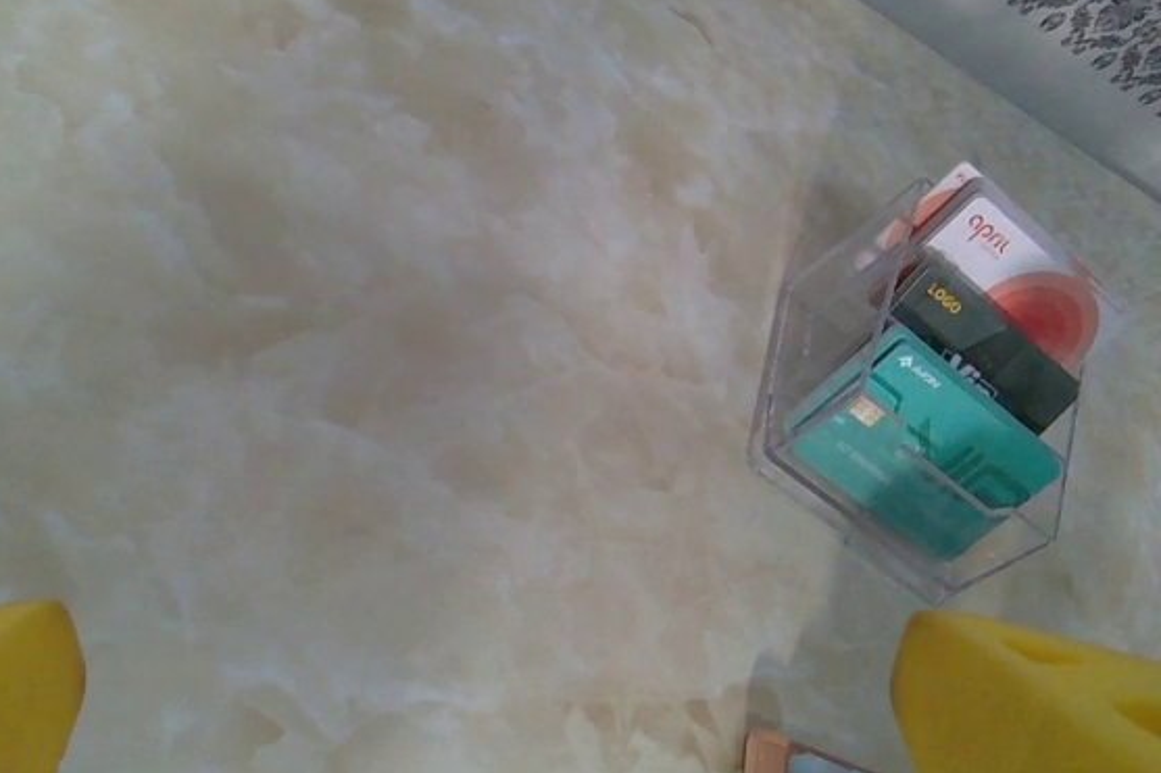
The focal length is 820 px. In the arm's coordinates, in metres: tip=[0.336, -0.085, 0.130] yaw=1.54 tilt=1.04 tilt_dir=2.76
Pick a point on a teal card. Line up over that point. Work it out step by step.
Teal card: at (932, 449)
Going straight down, the gripper lands at: (218, 714)
Error right in the picture ≈ 0.231 m
Error up in the picture ≈ 0.095 m
Picture right, in the arm's axes = (cos(yaw), sin(yaw)) = (cos(1.54), sin(1.54)) = (0.031, 1.000)
Picture up, in the arm's axes = (-sin(yaw), cos(yaw)) = (-1.000, 0.031)
Move = error right * picture right + error up * picture up = 0.231 * (0.031, 1.000) + 0.095 * (-1.000, 0.031) = (-0.088, 0.234) m
Goal = tip + move = (0.336, -0.085) + (-0.088, 0.234) = (0.248, 0.149) m
Length of the move = sqrt((-0.088)^2 + 0.234^2) = 0.250 m
Lined up already (within 0.02 m)? 0.250 >= 0.02, so no
